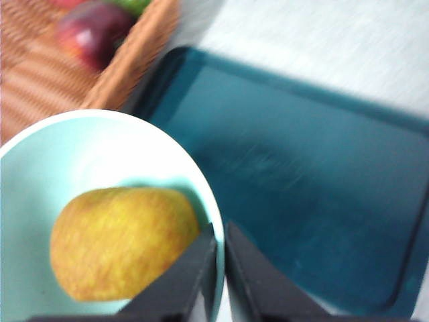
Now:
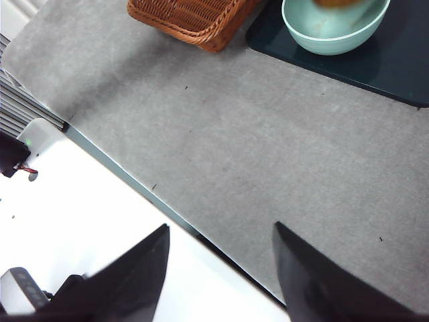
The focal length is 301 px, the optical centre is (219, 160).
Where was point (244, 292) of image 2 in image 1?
out of view
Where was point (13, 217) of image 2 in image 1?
out of view
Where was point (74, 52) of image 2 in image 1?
out of view
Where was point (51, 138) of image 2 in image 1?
out of view
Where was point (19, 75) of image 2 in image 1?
out of view
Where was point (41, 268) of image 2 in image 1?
out of view
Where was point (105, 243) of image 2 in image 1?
out of view
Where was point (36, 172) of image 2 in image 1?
out of view
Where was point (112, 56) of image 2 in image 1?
out of view
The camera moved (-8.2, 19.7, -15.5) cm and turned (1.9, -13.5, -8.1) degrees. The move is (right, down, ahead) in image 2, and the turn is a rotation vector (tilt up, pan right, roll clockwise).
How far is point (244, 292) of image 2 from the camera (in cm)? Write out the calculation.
In image 1: out of view, so can't triangulate
Estimated depth ≈ 31.8 cm
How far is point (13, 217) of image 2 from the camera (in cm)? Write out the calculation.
In image 1: out of view, so can't triangulate
Estimated depth ≈ 46.4 cm
